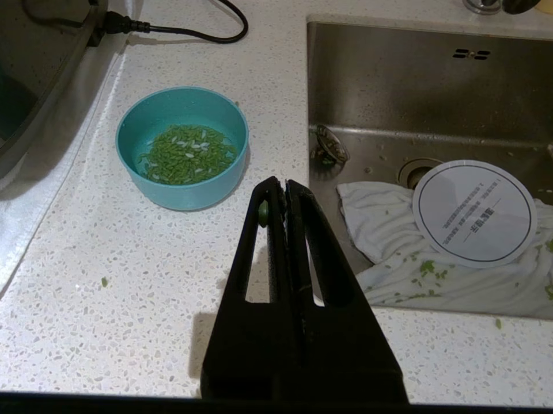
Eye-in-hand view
**Question:** In three-dimensional space, how far apart are the teal bowl at column 182, row 146 and the surface at column 26, row 340?
**Answer:** approx. 20.8 centimetres

**Question:** depth check: the surface at column 189, row 46 beyond the teal bowl at column 182, row 146? (yes/no)
**Answer:** yes

**Question:** I need to know which of the white cloth at column 483, row 282 and the surface at column 26, row 340 is farther from the camera.
**Answer:** the white cloth at column 483, row 282

**Question:** What is the distance between the camera and the surface at column 57, row 171?
**Answer:** approx. 34.0 centimetres

**Question:** is the camera less than 60 centimetres away from the surface at column 155, row 299
(yes/no)
**Answer:** yes

**Question:** The surface at column 115, row 219 is how far from the camera?
**Answer:** approx. 32.2 centimetres

**Question:** How far away does the surface at column 80, row 61 sit from the point where this was shot?
**Answer:** approx. 39.6 centimetres

**Question:** Range to the surface at column 29, row 234?
**Answer:** approx. 30.5 centimetres

